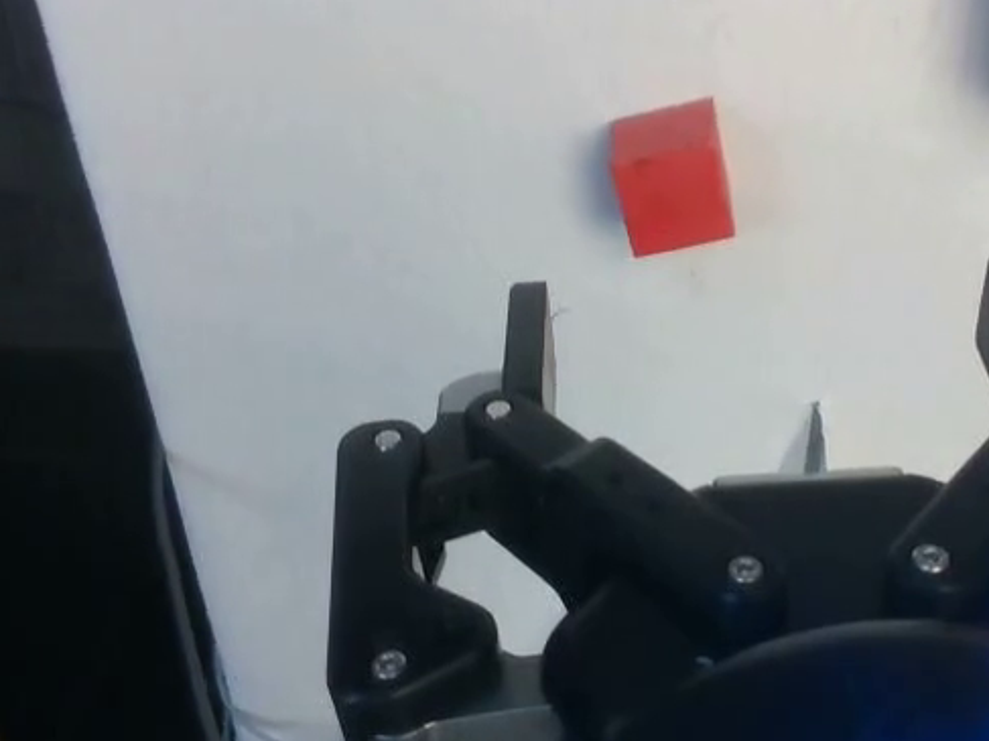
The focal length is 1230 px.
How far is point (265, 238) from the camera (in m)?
0.64
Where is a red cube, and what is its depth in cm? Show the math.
Location: (673, 175)
Endpoints: (655, 111), (685, 248)
Size in the image = sqrt((685 - 655)^2 + (248 - 111)^2) = 140 px
True size: about 6.6 cm
Depth = focal length * true size / size in the image = 1230 * 6.6 / 140 = 58.0 cm
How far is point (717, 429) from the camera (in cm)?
71.4
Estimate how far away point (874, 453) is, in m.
0.72
